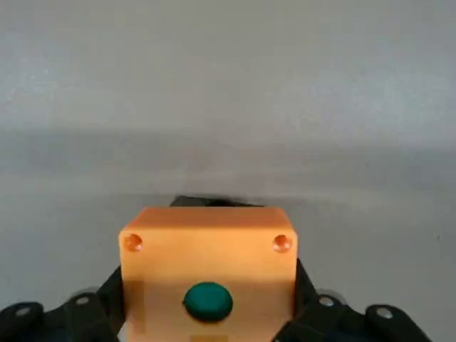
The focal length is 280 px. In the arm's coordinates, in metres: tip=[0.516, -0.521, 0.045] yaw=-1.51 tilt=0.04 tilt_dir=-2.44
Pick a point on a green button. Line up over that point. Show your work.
Green button: pixel (207, 299)
Going straight down, the gripper lands at: (214, 264)
Gap right in the image ≈ -0.001 m
Gap up in the image ≈ 0.002 m
Image right, in the arm's axes = (cos(yaw), sin(yaw)) = (cos(-1.51), sin(-1.51)) = (0.061, -0.998)
Image up, in the arm's axes = (-sin(yaw), cos(yaw)) = (0.998, 0.061)
Move = gap right · image right + gap up · image up = -0.001 · (0.061, -0.998) + 0.002 · (0.998, 0.061) = (0.002, 0.001) m
Goal = tip + move = (0.516, -0.521) + (0.002, 0.001) = (0.518, -0.520) m
Length of the move = √(0.002² + 0.001²) = 0.002 m
Lined up already (within 0.02 m)? 0.002 < 0.02, so yes
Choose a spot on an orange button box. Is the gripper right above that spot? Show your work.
Orange button box: pixel (207, 256)
Going straight down, the gripper lands at: (214, 264)
Gap right in the image ≈ -0.001 m
Gap up in the image ≈ 0.022 m
Image right, in the arm's axes = (cos(yaw), sin(yaw)) = (cos(-1.51), sin(-1.51)) = (0.061, -0.998)
Image up, in the arm's axes = (-sin(yaw), cos(yaw)) = (0.998, 0.061)
Move = gap right · image right + gap up · image up = -0.001 · (0.061, -0.998) + 0.022 · (0.998, 0.061) = (0.022, 0.002) m
Goal = tip + move = (0.516, -0.521) + (0.022, 0.002) = (0.538, -0.519) m
Length of the move = √(0.022² + 0.002²) = 0.022 m
Lined up (within 0.02 m)? 0.022 ≥ 0.02, so no
